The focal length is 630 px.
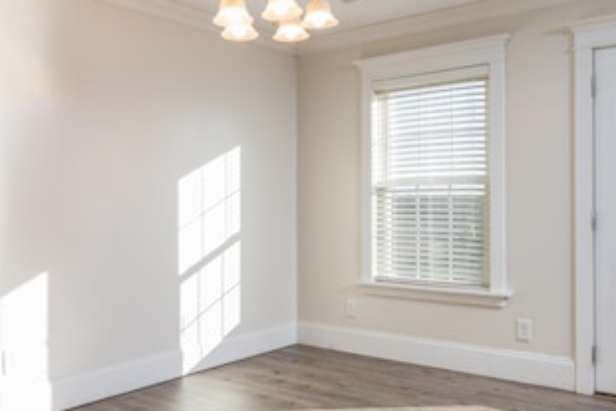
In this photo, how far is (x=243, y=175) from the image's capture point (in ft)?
15.9

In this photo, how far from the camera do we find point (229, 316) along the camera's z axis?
4697mm

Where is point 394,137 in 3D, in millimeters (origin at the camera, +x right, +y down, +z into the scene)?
(643, -509, 4885)

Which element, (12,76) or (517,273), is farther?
(517,273)

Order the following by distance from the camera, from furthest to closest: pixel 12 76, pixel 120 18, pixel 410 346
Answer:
pixel 410 346 → pixel 120 18 → pixel 12 76

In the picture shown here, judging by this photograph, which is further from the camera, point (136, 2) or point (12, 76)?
point (136, 2)

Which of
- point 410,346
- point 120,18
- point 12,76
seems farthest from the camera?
point 410,346

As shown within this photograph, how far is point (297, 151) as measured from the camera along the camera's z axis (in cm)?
538

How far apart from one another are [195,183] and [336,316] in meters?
1.65

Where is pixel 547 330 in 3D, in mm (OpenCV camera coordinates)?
(1530, 811, 4183)

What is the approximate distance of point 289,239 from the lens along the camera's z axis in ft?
17.4

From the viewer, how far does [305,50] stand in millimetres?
5298

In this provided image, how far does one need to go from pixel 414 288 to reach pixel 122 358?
216 cm

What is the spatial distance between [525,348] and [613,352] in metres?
0.52

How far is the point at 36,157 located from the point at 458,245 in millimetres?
2887

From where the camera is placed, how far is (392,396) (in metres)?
3.90

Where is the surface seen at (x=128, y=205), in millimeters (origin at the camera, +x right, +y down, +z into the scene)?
(-1143, 1, 3915)

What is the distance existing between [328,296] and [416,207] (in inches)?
41.4

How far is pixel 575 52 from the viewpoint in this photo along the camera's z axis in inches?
161

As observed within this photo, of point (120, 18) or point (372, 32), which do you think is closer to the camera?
point (120, 18)

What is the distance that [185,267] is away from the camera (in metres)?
4.34

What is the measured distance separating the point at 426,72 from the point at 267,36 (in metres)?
1.27

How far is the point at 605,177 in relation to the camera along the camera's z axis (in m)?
3.99
